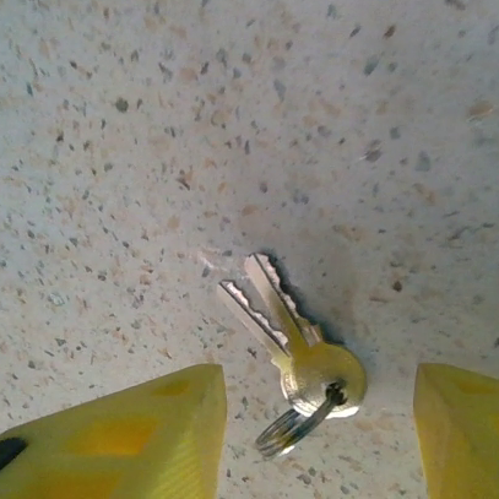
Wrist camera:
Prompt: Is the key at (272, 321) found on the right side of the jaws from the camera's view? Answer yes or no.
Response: No.

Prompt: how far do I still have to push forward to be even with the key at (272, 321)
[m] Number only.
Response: 0.020

